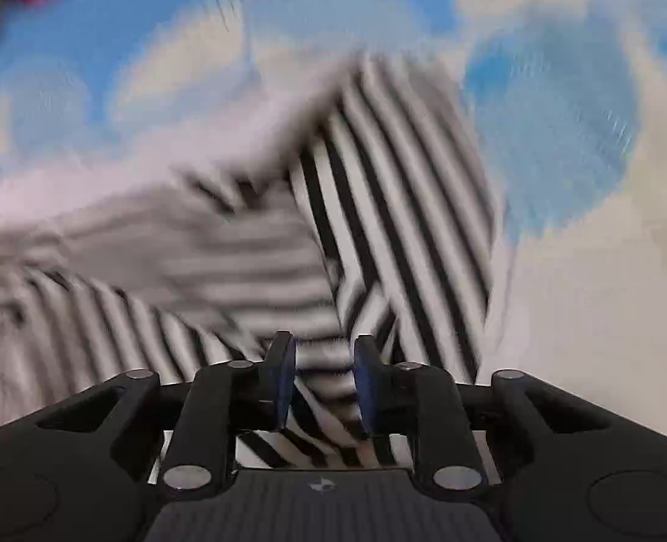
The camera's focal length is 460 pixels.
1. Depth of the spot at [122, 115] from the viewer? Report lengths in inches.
Approximately 13.2 inches
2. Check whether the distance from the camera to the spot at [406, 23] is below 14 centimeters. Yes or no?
No
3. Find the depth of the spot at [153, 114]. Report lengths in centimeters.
Approximately 32.7 centimeters
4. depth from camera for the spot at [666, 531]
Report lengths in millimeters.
Approximately 41 millimeters
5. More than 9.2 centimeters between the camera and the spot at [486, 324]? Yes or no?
Yes
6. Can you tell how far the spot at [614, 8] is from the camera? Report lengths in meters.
Approximately 0.268 meters
